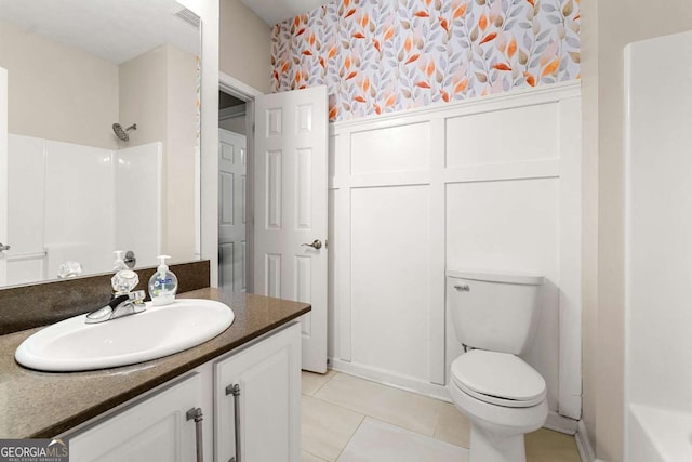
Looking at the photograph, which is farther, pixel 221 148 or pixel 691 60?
pixel 221 148

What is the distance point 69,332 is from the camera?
0.78 meters

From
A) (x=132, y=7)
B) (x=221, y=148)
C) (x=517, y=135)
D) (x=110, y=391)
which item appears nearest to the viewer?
(x=110, y=391)

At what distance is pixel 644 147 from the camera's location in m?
1.18

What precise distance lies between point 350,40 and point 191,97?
4.45ft

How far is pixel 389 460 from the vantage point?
4.63 feet

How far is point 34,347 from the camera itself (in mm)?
671

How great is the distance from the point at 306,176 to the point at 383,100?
75 cm

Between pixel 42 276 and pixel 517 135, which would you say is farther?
pixel 517 135

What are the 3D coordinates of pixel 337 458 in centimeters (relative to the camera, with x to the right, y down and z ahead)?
(-4, 107, 143)

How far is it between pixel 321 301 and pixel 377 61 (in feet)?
5.63

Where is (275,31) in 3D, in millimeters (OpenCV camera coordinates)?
(-582, -1635, 2479)

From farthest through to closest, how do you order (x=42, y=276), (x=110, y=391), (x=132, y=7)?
(x=132, y=7) > (x=42, y=276) > (x=110, y=391)

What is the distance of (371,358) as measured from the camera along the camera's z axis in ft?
6.91

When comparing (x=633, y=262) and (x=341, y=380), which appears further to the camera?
(x=341, y=380)

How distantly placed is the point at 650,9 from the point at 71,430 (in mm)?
2157

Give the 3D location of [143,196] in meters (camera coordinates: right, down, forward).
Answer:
(-0.75, -0.13, 1.12)

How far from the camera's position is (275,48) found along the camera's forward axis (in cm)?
248

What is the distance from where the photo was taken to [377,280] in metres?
2.08

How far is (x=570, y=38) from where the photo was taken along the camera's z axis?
5.21 ft

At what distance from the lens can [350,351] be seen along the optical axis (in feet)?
7.16

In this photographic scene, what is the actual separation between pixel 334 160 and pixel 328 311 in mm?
1120

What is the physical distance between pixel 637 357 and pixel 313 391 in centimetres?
166
